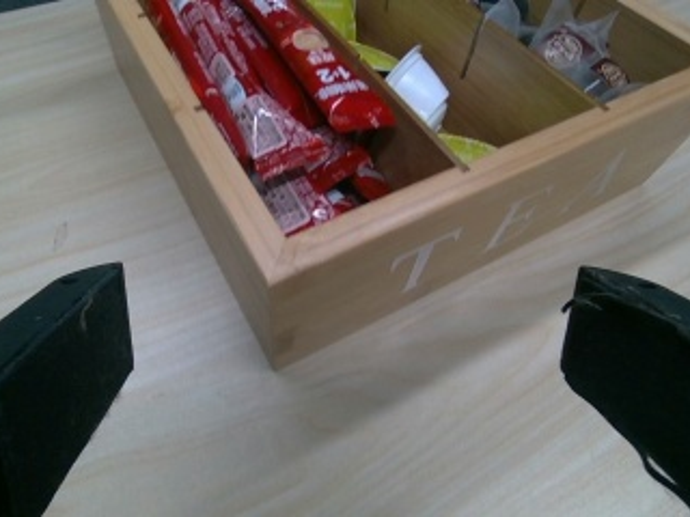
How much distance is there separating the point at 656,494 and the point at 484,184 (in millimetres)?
136

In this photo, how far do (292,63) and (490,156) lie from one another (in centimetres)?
8.4

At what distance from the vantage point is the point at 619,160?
216mm

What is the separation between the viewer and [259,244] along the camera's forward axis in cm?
13.9

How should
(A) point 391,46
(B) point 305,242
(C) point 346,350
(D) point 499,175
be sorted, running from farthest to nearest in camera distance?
(A) point 391,46, (C) point 346,350, (D) point 499,175, (B) point 305,242

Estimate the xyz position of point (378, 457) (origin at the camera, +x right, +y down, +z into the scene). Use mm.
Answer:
(12, 77, 181)

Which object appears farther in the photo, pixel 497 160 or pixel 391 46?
pixel 391 46

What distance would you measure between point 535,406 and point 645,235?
11.8 cm

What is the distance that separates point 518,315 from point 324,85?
134mm

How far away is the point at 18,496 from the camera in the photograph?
0.189 feet

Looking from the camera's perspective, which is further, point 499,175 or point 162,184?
point 162,184

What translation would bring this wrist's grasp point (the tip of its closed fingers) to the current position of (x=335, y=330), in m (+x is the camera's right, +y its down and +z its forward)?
(-0.004, 0.023, 0.080)

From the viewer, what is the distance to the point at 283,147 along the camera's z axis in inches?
6.68

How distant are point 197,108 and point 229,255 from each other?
2.20 inches

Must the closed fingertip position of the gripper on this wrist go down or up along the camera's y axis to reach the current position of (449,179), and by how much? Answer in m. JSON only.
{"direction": "up", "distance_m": 0.033}

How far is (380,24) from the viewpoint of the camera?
0.914 feet

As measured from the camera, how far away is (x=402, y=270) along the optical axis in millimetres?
178

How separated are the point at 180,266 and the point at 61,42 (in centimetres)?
21.0

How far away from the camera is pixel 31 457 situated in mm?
60

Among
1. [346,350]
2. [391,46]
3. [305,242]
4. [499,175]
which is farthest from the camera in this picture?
[391,46]

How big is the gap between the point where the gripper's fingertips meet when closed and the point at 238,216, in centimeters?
5.0

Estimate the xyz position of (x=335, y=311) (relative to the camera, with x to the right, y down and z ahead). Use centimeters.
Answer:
(-0.4, 2.0, 17.5)

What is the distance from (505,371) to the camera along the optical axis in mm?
206

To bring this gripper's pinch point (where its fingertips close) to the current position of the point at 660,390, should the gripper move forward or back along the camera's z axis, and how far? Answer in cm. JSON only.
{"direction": "back", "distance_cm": 3.8}

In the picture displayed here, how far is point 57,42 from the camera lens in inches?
11.88

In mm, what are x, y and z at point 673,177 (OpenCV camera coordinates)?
(183, -45, 278)

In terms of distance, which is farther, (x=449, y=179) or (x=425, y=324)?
(x=425, y=324)
